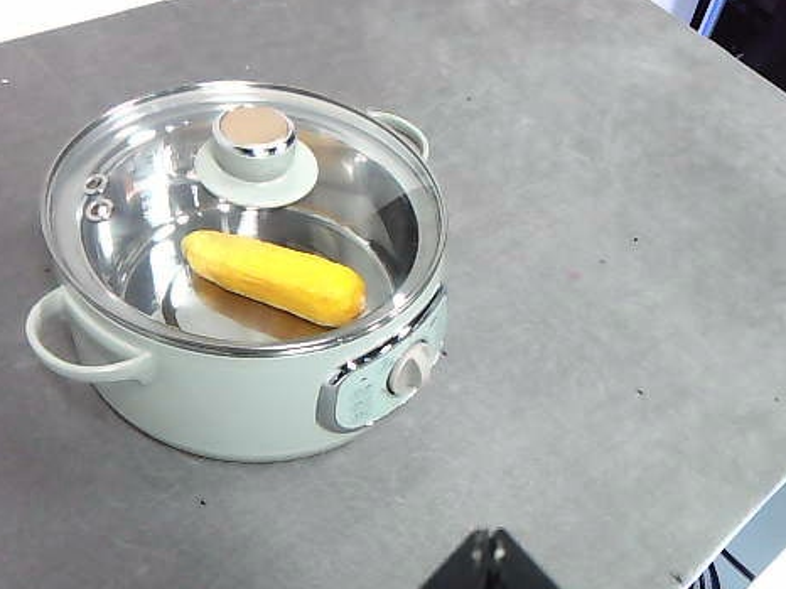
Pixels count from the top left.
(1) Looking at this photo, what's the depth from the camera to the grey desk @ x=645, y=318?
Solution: Roughly 68.5 centimetres
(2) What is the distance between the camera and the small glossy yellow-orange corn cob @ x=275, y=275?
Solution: Roughly 52.5 centimetres
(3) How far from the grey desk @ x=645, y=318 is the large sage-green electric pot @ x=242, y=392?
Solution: Roughly 37.8 centimetres
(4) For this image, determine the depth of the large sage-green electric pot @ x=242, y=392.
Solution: Roughly 44.3 centimetres
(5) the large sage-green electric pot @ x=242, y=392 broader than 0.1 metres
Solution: Yes
